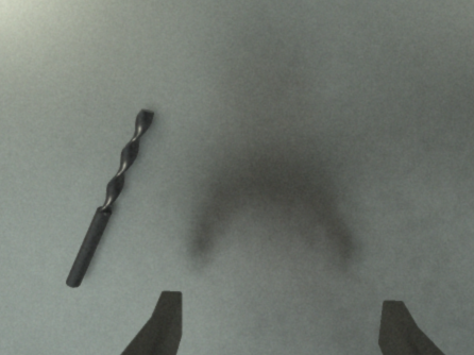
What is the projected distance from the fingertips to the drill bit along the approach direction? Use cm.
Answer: About 1.6 cm along the axis.
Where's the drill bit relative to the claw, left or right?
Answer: Left, that's it.
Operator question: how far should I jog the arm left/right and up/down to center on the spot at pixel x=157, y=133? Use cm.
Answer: Just 4.4 cm to the left and 5.7 cm up.
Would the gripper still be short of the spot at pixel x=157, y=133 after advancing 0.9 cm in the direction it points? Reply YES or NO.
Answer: YES
